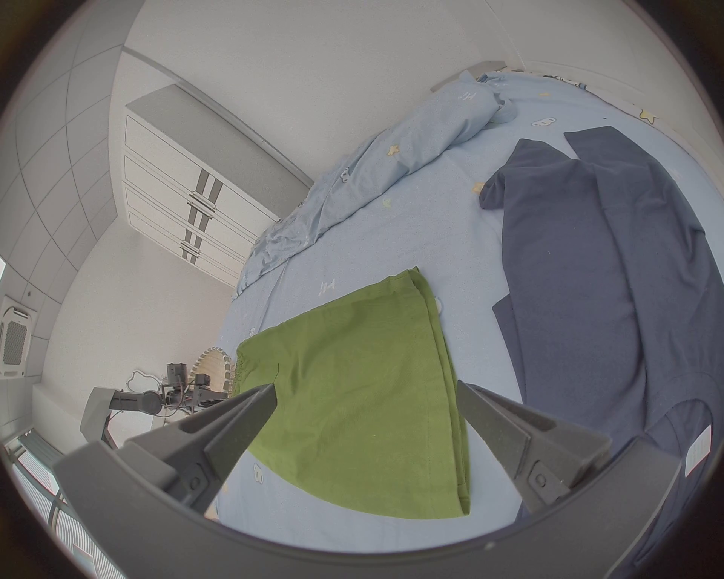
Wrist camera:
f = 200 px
Along the camera's viewing axis, the spot at (x=239, y=253) is 166.0 centimeters out.
The z-distance from the camera to the spot at (x=293, y=452) is 19.7 centimeters.
As the crow flies, the spot at (x=431, y=153) to the spot at (x=313, y=317) is 41.6 centimeters.
By my estimate, the spot at (x=413, y=148) is 37.1 centimeters from the camera.
Looking at the spot at (x=411, y=187) and the spot at (x=511, y=208), the camera sits closer to the spot at (x=511, y=208).
